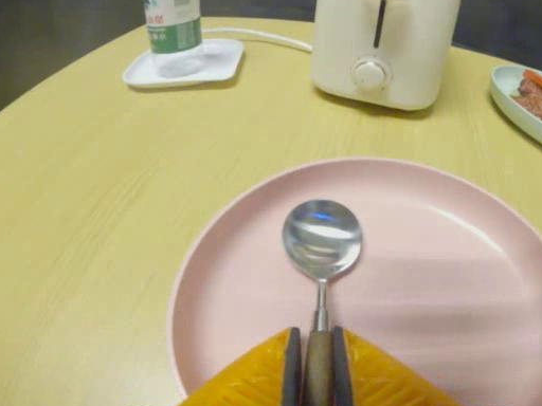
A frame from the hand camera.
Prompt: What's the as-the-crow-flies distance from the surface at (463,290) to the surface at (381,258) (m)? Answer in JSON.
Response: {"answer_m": 0.053}

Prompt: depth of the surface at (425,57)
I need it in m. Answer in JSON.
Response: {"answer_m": 0.253}

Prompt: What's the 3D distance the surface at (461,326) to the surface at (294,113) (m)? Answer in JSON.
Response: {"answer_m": 0.249}

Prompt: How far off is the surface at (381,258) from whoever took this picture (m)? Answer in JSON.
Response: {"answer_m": 0.190}

